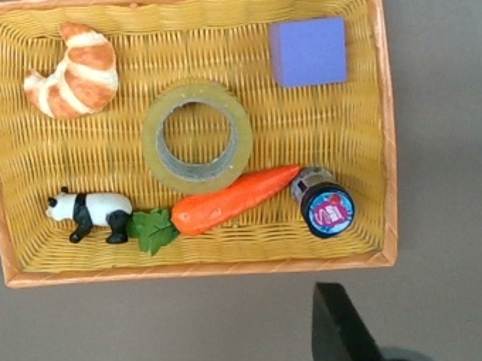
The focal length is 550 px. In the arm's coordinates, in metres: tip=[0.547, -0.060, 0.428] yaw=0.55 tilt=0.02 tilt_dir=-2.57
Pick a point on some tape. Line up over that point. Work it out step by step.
Tape: pixel (156, 139)
Going straight down, the gripper lands at: (183, 130)
Error right in the picture ≈ -0.027 m
Error up in the picture ≈ -0.004 m
Picture right, in the arm's axes = (cos(yaw), sin(yaw)) = (cos(0.55), sin(0.55)) = (0.853, 0.523)
Picture up, in the arm's axes = (-sin(yaw), cos(yaw)) = (-0.523, 0.853)
Move = error right × picture right + error up × picture up = -0.027 × (0.853, 0.523) + (-0.004) × (-0.523, 0.853) = (-0.021, -0.018) m
Goal = tip + move = (0.547, -0.060) + (-0.021, -0.018) = (0.526, -0.078) m
Distance to move = √((-0.021)² + (-0.018)²) = 0.028 m
Lined up before the move (within 0.02 m)? 0.028 ≥ 0.02, so no
